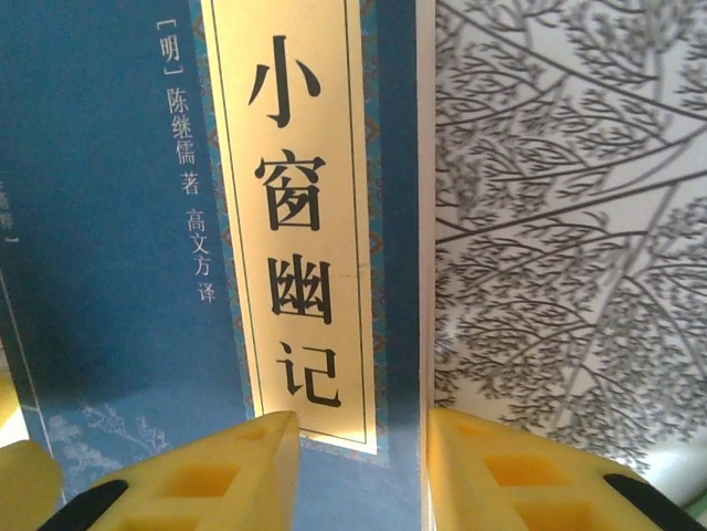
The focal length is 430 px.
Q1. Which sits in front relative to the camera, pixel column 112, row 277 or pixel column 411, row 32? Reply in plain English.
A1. Pixel column 411, row 32 is nearer.

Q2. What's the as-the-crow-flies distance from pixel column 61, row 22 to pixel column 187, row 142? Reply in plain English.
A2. They're about 1.5 in apart.

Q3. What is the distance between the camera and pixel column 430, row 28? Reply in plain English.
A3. 3.0 in.

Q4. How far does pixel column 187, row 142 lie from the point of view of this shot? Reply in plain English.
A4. Roughly 3.4 in from the viewpoint.

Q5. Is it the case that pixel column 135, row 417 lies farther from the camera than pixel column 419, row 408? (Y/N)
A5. Y.

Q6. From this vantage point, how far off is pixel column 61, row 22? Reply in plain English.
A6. I'd estimate 3.5 in.

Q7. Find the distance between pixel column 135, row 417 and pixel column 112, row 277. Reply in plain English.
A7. Roughly 1.6 in.

